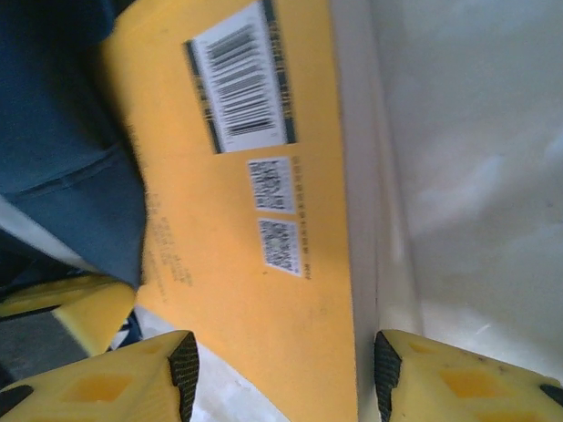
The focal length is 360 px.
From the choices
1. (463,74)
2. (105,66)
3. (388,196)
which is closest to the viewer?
(463,74)

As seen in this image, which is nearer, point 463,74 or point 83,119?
point 463,74

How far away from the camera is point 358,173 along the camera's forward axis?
0.279 feet

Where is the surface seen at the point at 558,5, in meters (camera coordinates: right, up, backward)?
(0.047, 0.035, -0.060)

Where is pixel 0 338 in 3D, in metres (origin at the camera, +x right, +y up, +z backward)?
(-0.128, -0.058, -0.162)

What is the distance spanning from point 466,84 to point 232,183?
6.8 centimetres

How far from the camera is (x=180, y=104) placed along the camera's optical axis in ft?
0.380

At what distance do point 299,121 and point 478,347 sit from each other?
0.250ft

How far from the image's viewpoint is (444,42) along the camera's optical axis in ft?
0.241

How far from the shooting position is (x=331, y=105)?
78 millimetres

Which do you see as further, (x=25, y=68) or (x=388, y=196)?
(x=25, y=68)

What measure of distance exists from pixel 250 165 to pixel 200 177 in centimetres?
2.8

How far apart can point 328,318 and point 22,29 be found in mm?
130

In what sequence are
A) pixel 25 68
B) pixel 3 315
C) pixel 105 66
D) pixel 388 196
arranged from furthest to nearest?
pixel 3 315, pixel 105 66, pixel 25 68, pixel 388 196

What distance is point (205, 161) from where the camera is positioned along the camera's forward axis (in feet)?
0.388

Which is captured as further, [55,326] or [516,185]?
[55,326]

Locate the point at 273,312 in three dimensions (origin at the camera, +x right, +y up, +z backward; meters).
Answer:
(-0.003, -0.033, -0.118)

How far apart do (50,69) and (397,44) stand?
0.371 ft

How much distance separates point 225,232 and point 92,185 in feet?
0.205

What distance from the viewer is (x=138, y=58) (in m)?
0.123

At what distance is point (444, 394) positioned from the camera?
2.38 inches

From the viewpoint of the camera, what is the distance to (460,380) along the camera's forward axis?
67mm

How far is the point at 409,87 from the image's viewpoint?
8.2 cm
